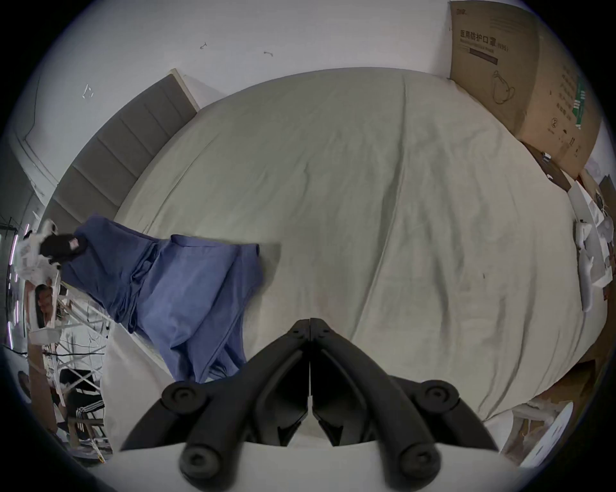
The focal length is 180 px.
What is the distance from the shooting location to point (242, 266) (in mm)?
204

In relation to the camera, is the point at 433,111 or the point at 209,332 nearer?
the point at 209,332

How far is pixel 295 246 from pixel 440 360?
0.198 metres

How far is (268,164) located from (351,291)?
0.248m

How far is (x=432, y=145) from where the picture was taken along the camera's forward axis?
234mm

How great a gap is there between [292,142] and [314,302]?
28.6cm

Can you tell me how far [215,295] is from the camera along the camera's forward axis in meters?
0.192

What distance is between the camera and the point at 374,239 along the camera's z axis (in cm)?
18.9

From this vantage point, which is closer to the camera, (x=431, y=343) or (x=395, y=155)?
(x=431, y=343)

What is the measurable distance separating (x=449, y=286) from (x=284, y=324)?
0.174 metres

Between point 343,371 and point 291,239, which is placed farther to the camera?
point 291,239

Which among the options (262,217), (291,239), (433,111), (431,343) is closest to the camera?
(431,343)

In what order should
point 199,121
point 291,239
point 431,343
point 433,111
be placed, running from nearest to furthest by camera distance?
point 431,343
point 291,239
point 433,111
point 199,121

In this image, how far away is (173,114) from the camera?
669 mm

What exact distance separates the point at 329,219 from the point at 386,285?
0.099 meters

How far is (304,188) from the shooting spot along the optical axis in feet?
0.801

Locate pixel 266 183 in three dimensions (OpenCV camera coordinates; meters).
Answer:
(-0.064, -0.099, 0.269)

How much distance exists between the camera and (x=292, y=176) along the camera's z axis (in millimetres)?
262

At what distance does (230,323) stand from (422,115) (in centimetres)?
51.7

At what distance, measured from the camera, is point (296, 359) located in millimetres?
71

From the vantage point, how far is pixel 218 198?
0.286 metres

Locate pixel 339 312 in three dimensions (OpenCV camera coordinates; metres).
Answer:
(0.031, 0.064, 0.166)

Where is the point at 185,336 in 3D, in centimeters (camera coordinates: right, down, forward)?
(-15.0, 11.1, 17.4)
